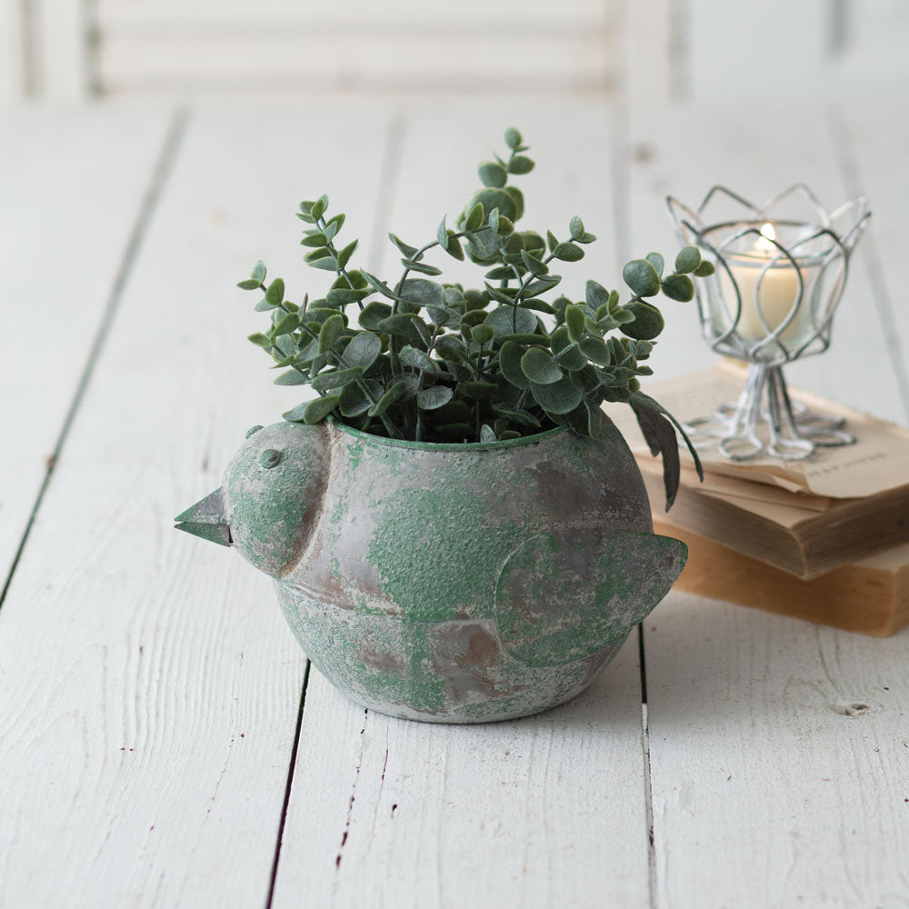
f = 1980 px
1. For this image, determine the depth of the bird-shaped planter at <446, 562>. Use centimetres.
~91.8 centimetres
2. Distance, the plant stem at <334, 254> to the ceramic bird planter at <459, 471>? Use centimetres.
~12.2 centimetres
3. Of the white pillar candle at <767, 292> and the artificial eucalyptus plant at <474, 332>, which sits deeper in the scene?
the white pillar candle
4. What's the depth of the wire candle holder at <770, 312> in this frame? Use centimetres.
~112.6 centimetres
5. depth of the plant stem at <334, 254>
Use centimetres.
~94.7 centimetres
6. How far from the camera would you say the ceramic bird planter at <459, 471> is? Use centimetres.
~92.5 centimetres
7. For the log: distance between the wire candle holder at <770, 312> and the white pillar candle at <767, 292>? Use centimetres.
~1.2 centimetres
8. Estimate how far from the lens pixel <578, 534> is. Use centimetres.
~92.8 centimetres
